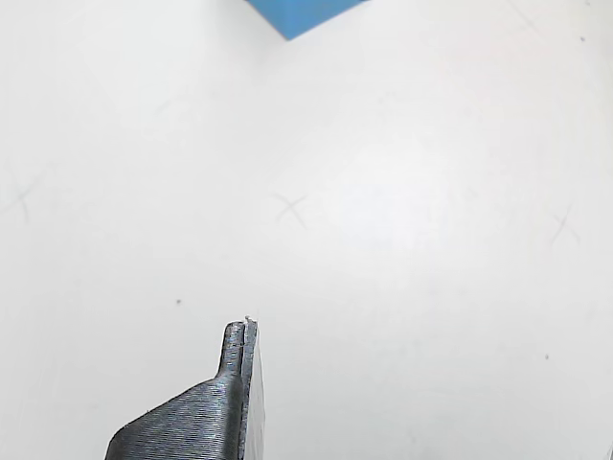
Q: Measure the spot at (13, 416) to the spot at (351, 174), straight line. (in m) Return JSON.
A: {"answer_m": 0.138}
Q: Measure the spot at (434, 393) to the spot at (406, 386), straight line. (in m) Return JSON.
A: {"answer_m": 0.009}
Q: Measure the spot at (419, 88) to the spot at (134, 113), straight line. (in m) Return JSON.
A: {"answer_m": 0.103}
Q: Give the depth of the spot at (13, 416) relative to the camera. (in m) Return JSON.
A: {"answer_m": 0.177}
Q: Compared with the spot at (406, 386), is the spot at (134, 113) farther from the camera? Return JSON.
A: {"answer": true}
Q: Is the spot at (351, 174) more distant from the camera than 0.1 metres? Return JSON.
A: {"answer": true}
